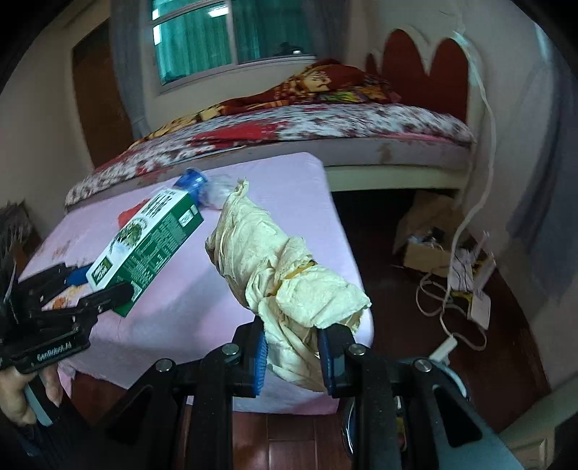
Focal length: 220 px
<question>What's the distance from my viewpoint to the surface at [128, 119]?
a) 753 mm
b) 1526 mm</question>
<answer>b)</answer>
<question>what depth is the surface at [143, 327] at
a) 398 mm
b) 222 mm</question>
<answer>b)</answer>
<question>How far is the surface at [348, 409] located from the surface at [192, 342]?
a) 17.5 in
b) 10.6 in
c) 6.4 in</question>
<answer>b)</answer>
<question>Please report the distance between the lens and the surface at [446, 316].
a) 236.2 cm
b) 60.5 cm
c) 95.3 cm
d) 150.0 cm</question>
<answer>b)</answer>
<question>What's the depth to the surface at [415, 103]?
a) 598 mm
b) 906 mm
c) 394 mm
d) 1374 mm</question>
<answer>b)</answer>
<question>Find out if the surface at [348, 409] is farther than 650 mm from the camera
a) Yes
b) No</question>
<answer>b)</answer>
